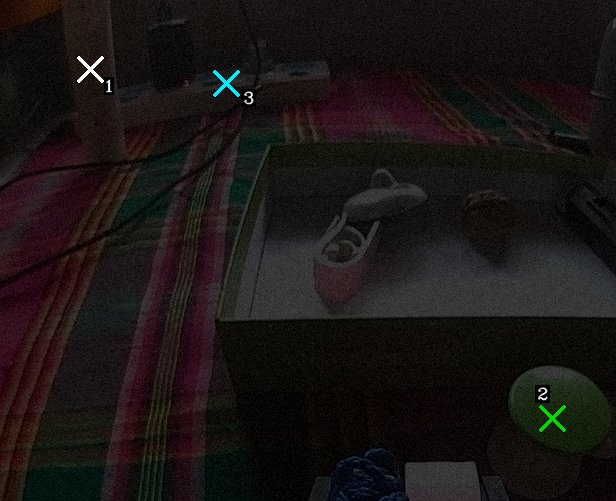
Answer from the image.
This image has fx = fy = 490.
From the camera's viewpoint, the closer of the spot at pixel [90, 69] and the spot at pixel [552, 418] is the spot at pixel [552, 418].
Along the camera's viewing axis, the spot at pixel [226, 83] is 17.4 inches out.
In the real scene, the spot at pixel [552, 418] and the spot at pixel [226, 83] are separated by 16.2 inches, point to point.
